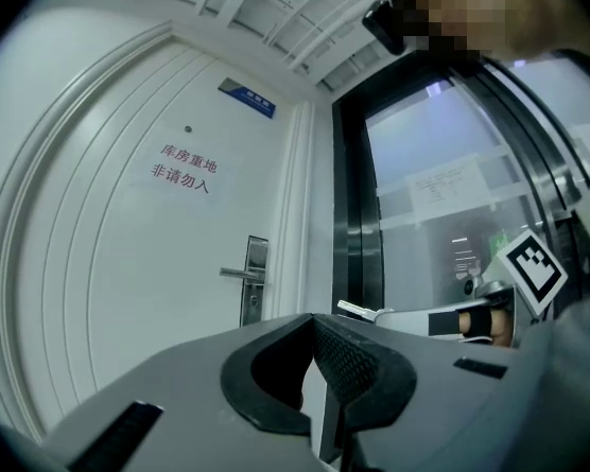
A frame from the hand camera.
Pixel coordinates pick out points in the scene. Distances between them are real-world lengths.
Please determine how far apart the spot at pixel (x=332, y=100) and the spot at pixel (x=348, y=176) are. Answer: approx. 92.5 centimetres
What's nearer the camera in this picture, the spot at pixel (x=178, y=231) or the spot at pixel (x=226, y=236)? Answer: the spot at pixel (x=178, y=231)
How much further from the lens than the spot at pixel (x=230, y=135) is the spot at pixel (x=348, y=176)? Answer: approx. 28.1 centimetres
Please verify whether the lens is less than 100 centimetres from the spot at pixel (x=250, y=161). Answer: yes
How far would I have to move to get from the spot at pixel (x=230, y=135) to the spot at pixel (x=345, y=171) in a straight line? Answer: approx. 59.7 centimetres
